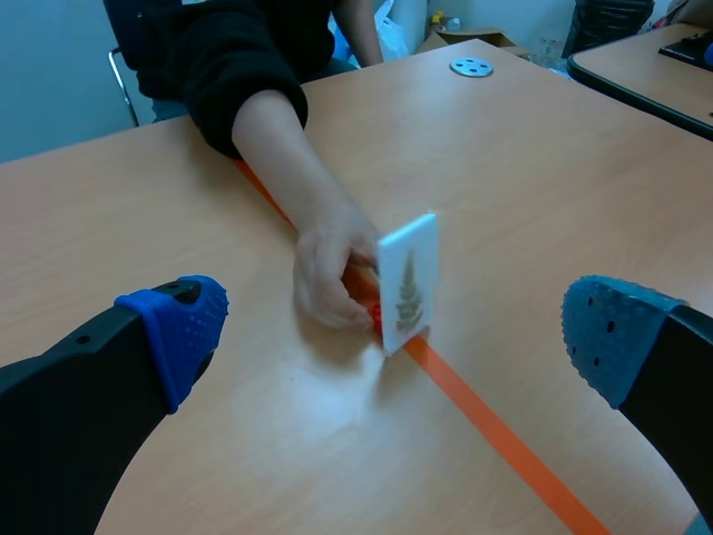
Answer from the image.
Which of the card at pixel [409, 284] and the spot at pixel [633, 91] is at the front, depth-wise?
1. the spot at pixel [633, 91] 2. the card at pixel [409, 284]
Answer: 2
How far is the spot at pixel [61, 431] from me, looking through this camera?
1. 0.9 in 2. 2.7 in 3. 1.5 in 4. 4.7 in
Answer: 2
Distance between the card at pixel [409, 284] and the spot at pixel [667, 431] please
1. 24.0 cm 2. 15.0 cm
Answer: 1
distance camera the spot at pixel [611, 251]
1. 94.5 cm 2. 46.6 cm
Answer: 2
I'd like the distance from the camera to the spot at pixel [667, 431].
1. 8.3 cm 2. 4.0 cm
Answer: 1
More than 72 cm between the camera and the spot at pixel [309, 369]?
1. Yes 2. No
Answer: 2
